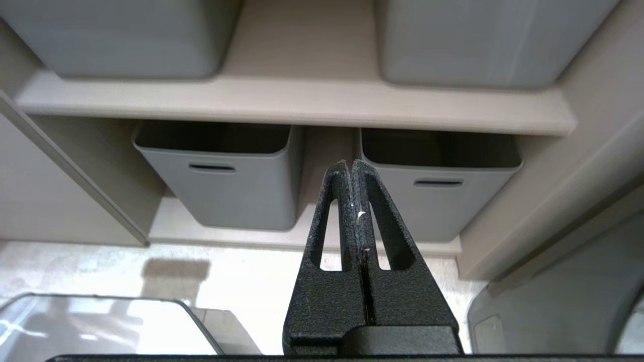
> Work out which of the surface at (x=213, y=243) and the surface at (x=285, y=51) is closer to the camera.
The surface at (x=285, y=51)
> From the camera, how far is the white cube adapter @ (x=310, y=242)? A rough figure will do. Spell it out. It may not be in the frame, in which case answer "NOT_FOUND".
NOT_FOUND
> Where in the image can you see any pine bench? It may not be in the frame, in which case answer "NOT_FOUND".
NOT_FOUND
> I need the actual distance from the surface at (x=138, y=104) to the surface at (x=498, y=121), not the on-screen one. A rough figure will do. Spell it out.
Eighteen inches
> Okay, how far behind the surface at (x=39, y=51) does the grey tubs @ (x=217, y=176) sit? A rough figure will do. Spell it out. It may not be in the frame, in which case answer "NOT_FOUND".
Six inches
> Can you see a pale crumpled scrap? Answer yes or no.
No
